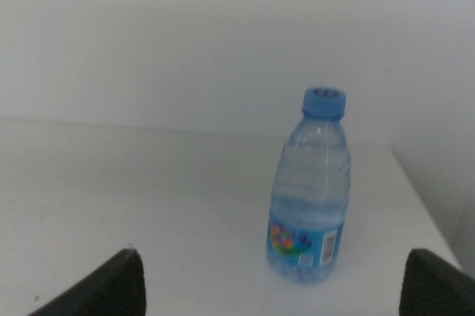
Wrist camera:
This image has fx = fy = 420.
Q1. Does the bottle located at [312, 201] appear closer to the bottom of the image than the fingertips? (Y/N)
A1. N.

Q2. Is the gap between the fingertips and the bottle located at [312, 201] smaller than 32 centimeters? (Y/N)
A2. Y.

